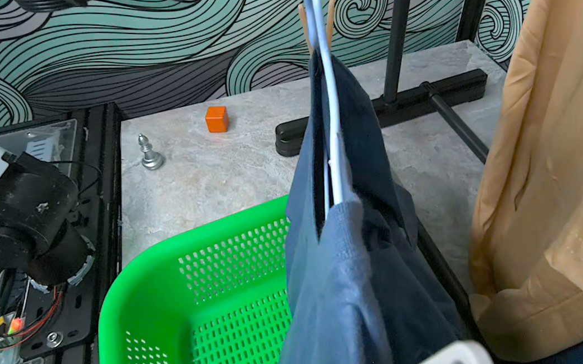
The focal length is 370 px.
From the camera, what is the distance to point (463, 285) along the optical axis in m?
0.429

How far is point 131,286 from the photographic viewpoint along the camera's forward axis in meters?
0.367

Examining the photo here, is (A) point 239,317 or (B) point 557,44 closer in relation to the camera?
(B) point 557,44

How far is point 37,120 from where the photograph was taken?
68.3 centimetres

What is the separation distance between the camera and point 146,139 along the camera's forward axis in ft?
1.896

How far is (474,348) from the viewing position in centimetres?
6.5

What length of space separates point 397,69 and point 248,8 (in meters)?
0.266

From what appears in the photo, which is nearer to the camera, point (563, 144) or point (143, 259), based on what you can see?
point (563, 144)

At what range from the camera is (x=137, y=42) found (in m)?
0.629

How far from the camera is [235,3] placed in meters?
0.620

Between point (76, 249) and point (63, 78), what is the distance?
1.034 ft

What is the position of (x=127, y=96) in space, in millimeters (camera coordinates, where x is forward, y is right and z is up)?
(689, -283, 143)

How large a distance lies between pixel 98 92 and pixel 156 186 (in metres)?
0.223

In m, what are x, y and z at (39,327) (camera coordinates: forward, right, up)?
(0.440, -0.270, -0.146)

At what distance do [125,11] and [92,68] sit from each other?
11.0 cm

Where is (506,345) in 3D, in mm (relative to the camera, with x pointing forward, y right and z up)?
(311, 187, -132)

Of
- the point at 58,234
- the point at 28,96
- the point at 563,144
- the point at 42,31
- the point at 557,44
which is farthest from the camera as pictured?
the point at 28,96

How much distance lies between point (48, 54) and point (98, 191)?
22.6cm

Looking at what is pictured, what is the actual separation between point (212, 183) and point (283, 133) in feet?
0.409

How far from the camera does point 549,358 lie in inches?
10.48

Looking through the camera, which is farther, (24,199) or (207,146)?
(207,146)

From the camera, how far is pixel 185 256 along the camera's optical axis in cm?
39.6

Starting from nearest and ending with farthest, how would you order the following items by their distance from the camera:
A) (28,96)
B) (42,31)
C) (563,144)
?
(563,144), (42,31), (28,96)
